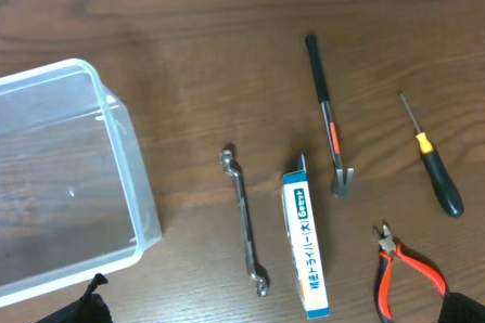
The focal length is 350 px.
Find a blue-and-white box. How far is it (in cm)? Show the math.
Pixel: (300, 221)
Edges: (292, 172), (316, 316)
Apparent span = √((316 − 292)² + (316 − 172)²) = 146 px
Real span ≈ 13.2 cm
Distance = focal length × real span ÷ apparent span = 350 × 13.2 ÷ 146 = 31.6 cm
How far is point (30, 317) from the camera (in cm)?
38.7
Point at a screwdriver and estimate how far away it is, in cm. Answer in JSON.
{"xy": [446, 193], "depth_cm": 38.0}
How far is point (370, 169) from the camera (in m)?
0.398
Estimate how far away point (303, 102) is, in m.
0.400
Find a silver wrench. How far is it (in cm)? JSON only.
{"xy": [232, 168], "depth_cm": 38.8}
